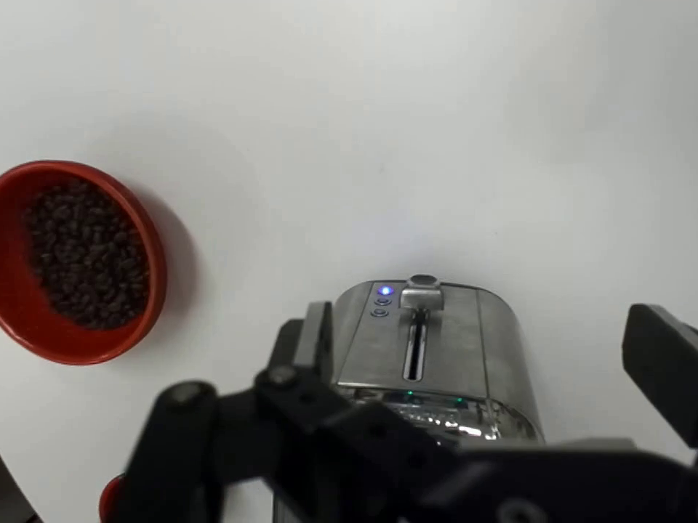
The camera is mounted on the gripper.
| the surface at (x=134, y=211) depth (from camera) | 408 mm |
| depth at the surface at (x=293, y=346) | 137 mm |
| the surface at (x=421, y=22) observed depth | 401 mm |
